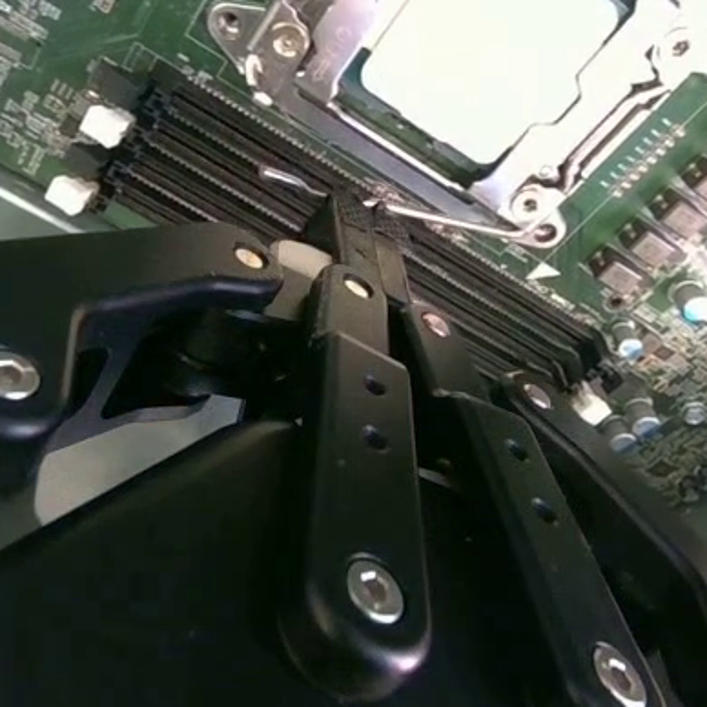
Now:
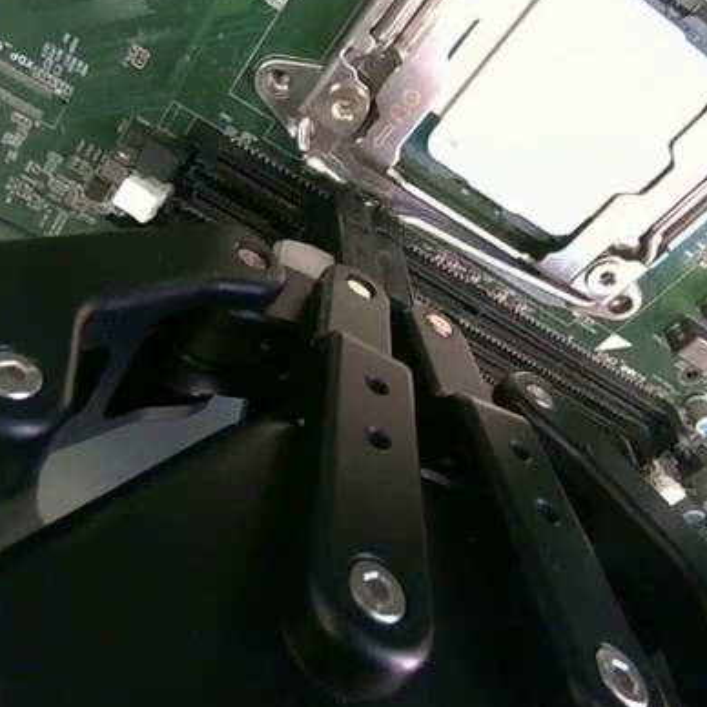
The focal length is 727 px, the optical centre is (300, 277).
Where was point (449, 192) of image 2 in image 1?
[385, 126]
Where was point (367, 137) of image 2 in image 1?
[306, 71]
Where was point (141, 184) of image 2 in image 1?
[107, 113]
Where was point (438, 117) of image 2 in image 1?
[369, 51]
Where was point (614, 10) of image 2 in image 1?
out of view
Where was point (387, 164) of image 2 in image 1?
[326, 97]
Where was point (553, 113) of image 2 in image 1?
[469, 48]
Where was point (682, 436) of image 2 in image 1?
[606, 358]
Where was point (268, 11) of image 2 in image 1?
out of view
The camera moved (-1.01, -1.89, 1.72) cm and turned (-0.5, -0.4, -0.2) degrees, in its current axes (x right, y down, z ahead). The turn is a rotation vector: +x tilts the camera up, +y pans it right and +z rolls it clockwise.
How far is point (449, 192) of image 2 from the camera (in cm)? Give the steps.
In image 1: (385, 126)
Lens distortion: small
Without the rotation = (385, 126) rotated by (0.5, 0.4, 0.2) degrees = (391, 120)
Shift in y = 120 - 192 = -72 px
Pixels from centre = 120 - 277 = -157 px
Depth = (focal length * move down - pixels from centre * move ahead) / shift = (727 * (-1.89) - (-157) * 1.72) / (-72) = (-1374.03 - (-270.04)) / (-72) = -1103.99 / (-72) = 15.3 cm
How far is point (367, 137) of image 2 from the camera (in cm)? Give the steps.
In image 1: (306, 71)
Lens distortion: small
Without the rotation = (306, 71) rotated by (0.5, 0.4, 0.2) degrees = (312, 64)
Shift in y = 64 - 137 = -73 px
Pixels from centre = 64 - 277 = -213 px
Depth = (focal length * move down - pixels from centre * move ahead) / shift = (727 * (-1.89) - (-213) * 1.72) / (-73) = (-1374.03 - (-366.36)) / (-73) = -1007.67 / (-73) = 13.8 cm
